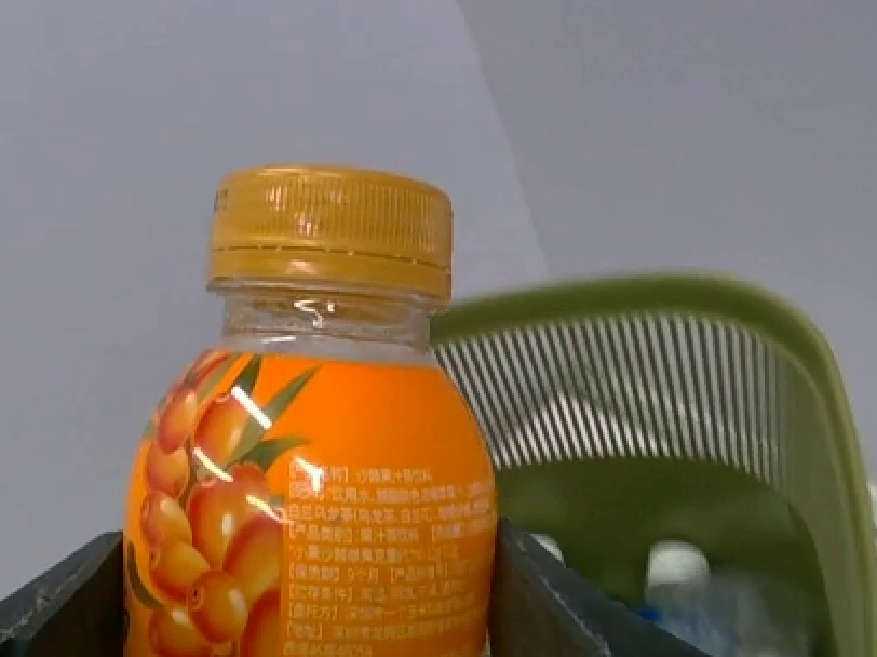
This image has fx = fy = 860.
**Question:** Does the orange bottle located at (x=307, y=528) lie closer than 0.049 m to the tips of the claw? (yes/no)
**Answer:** Yes.

